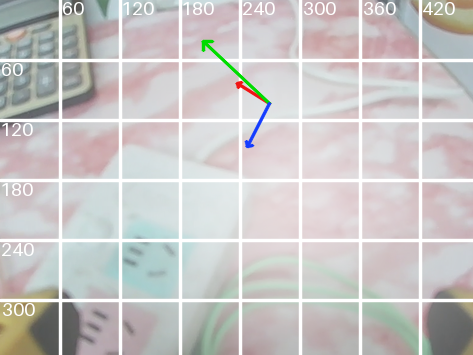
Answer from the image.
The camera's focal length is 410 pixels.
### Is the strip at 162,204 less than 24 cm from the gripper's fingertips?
yes

